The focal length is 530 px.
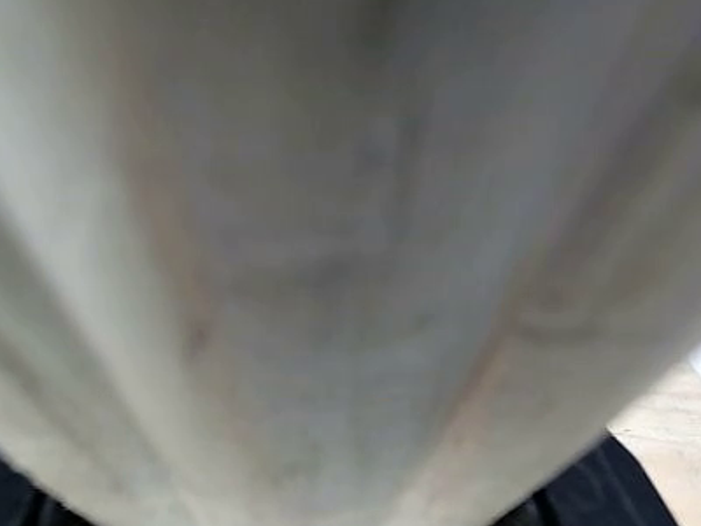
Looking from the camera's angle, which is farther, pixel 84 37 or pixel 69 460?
pixel 69 460

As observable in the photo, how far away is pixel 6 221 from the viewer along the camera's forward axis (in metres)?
0.04

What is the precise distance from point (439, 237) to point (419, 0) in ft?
0.06

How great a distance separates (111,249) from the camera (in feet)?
0.14

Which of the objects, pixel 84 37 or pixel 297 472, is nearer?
pixel 84 37

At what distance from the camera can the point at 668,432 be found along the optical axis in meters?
0.18

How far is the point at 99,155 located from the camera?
3.8cm

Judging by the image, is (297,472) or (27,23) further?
(297,472)

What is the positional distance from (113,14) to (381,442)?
4.4 cm

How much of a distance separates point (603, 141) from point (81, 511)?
0.211ft

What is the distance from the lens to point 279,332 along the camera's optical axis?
47 millimetres

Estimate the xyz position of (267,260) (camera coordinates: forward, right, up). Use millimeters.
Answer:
(43, -7, 0)

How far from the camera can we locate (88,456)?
0.180 ft

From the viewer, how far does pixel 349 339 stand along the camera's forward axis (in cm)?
4.8

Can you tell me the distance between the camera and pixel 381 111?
0.122 feet

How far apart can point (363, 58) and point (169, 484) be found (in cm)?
4.9

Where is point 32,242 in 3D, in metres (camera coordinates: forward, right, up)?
(0.042, -0.026, 0.002)

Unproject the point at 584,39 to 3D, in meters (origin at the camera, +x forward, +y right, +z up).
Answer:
(0.036, 0.015, 0.015)

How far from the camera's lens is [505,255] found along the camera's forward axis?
0.04 metres

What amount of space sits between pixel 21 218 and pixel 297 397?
29mm
